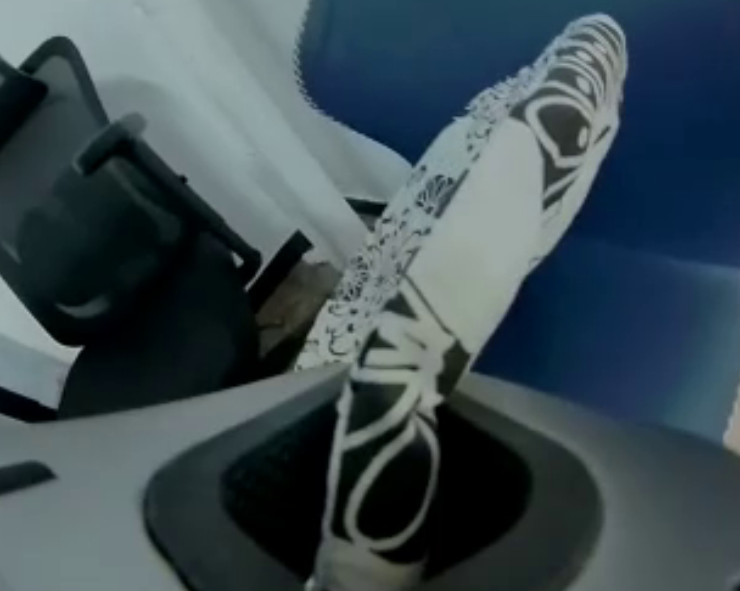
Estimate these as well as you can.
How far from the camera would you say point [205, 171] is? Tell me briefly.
Roughly 108.0 centimeters from the viewpoint.
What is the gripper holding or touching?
It appears to be holding a whitish item with a lacy, cut-out pattern.
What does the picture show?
A tilted close-up shows a whitish object with a lacy pattern and white-and-dark ribbed parts, with a black office chair on the left and a large blue surface on the right.
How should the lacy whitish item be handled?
Grip it gently by a solid part.
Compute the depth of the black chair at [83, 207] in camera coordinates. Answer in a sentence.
It's roughly 68.4 centimeters from the lens.
